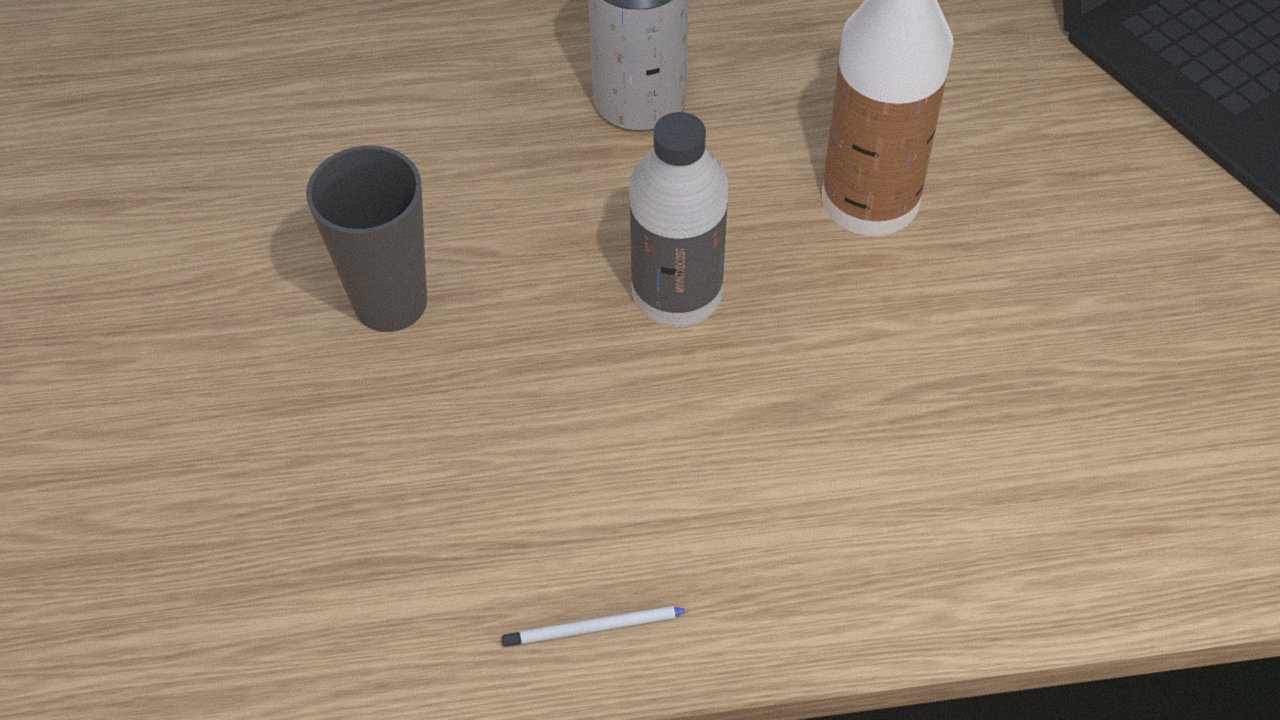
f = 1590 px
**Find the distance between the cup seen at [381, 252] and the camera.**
Roughly 938 mm

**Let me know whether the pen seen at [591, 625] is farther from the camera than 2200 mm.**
Nope

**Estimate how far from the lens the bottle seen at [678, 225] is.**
Roughly 932 mm

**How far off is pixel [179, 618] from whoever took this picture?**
Roughly 904 mm

